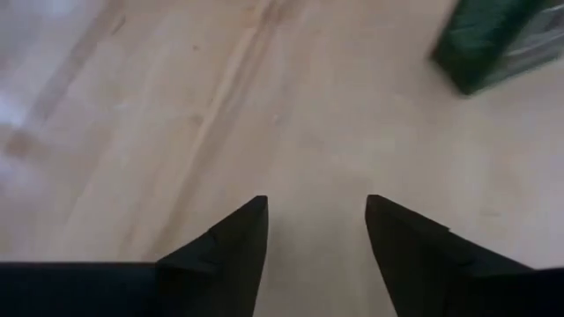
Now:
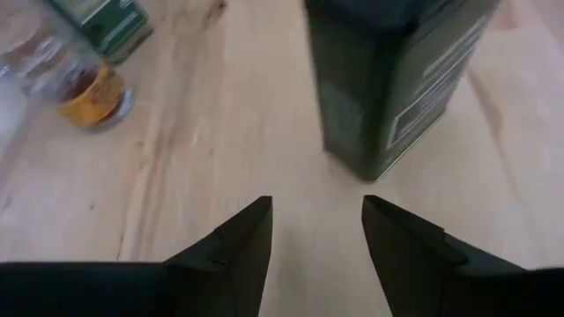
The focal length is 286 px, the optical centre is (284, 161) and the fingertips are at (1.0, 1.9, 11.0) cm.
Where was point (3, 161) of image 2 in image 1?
out of view
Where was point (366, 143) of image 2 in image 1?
[486, 51]
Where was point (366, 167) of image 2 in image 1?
[467, 82]
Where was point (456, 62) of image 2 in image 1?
out of view
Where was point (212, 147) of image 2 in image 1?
[319, 28]
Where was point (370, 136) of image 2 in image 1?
[496, 41]
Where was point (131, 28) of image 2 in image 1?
out of view
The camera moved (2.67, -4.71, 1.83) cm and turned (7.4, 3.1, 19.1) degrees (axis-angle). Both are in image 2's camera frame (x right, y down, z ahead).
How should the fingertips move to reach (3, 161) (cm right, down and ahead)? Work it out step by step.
Match in image 1: out of view, so can't triangulate
Depth ≈ 17.9 cm
Right of the camera ≈ -17.8 cm
Down from the camera ≈ 0.0 cm
From the fingertips = (right, down, depth) - fingertips = (-17.8, 0.0, 17.9) - (1.0, 1.9, 11.0) = (-18.8, -1.9, 6.9) cm
Between the fingers? no
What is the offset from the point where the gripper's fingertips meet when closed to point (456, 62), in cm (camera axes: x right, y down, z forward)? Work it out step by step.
Match in image 1: out of view, so can't triangulate
Depth ≈ 9.5 cm
Right of the camera = (x - centre x) · depth / focal length = (456 - 284) · 9.5 / 286 = 5.7 cm
Down from the camera = (y - centre y) · depth / focal length = (62 - 161) · 9.5 / 286 = -3.3 cm
From the fingertips = (right, down, depth) - fingertips = (5.7, -3.3, 9.5) - (1.0, 1.9, 11.0) = (4.7, -5.2, -1.5) cm
Between the fingers? no
